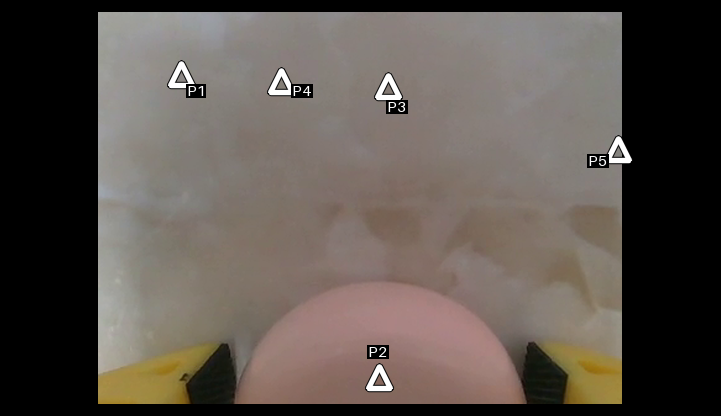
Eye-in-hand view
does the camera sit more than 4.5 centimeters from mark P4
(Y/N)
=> Y
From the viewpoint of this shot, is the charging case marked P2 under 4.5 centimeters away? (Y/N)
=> N
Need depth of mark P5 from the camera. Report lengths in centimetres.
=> 8.2
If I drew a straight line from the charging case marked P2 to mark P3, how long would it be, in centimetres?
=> 4.6
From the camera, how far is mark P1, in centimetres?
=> 8.1
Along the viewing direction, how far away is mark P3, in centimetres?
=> 8.0
